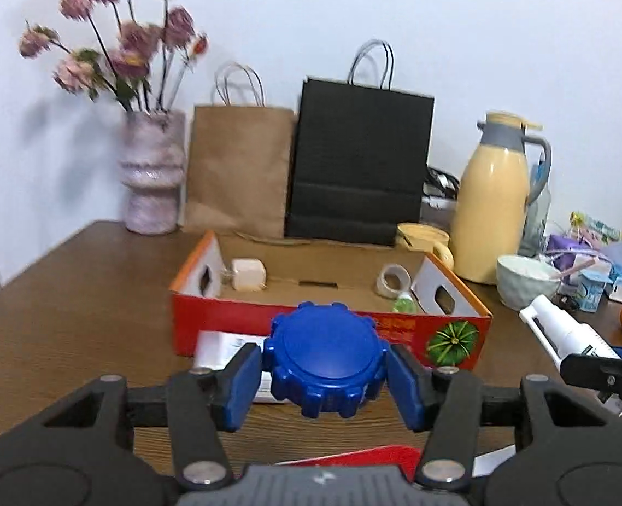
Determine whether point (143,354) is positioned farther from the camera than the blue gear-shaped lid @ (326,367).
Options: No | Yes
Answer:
Yes
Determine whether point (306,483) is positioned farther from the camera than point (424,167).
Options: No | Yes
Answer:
No
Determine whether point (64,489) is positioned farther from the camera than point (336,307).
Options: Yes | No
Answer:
No
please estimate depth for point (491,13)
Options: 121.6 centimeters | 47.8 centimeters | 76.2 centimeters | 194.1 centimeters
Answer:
76.2 centimeters
